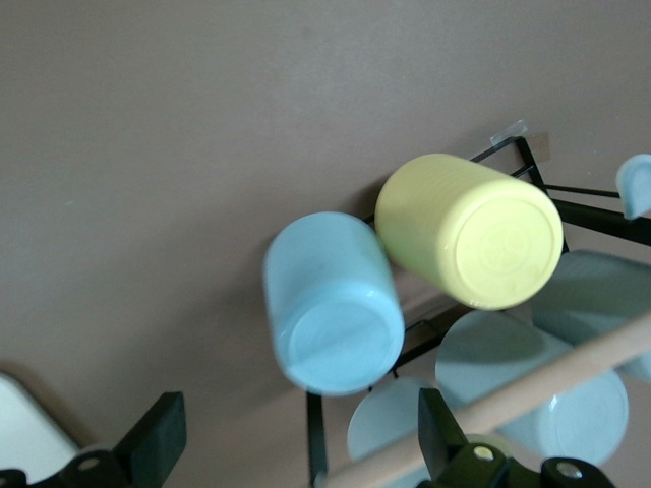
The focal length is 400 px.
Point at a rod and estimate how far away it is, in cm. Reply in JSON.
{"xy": [569, 372], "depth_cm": 16.8}
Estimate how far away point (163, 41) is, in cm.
27.8
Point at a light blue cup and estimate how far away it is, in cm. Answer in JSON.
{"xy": [332, 304], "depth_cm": 16.8}
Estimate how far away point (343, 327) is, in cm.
17.1
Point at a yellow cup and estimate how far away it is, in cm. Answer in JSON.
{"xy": [467, 230], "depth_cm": 16.2}
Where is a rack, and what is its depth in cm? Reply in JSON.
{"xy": [316, 440], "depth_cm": 21.2}
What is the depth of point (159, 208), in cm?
30.6
